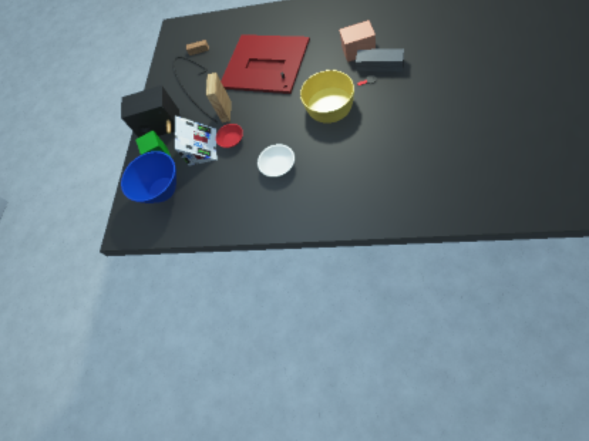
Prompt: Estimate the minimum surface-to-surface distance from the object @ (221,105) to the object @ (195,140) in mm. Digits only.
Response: 21

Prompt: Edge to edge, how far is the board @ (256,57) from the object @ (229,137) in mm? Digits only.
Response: 110

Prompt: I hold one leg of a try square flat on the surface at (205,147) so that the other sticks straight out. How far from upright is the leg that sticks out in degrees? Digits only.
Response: 47

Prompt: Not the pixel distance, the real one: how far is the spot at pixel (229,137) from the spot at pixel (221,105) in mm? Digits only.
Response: 71

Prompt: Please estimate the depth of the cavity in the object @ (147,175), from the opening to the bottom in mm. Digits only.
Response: 59

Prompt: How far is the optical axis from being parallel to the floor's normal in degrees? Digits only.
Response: 28

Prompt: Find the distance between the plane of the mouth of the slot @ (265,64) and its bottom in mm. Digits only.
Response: 8

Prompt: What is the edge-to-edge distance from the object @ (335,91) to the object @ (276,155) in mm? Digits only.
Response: 88

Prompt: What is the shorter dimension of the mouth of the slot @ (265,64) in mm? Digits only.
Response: 33

